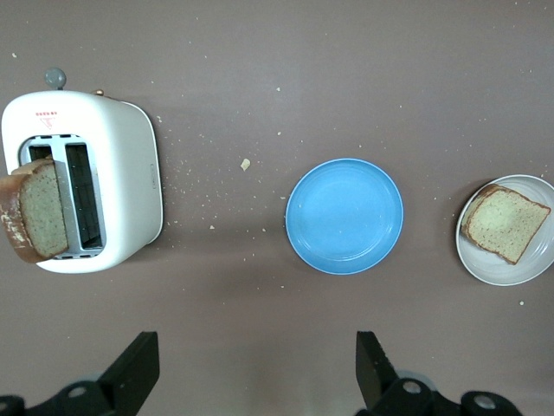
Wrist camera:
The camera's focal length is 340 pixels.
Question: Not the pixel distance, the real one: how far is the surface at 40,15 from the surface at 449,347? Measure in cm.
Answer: My estimate is 90.1 cm.

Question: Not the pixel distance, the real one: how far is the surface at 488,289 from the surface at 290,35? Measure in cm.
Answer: My estimate is 57.5 cm.

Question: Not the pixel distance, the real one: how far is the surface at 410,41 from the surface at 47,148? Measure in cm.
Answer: My estimate is 55.1 cm.

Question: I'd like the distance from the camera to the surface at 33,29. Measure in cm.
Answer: The depth is 51.3 cm.

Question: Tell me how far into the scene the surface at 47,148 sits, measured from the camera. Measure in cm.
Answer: I'd estimate 40.7 cm.

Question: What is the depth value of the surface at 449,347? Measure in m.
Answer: It's about 0.641 m away.

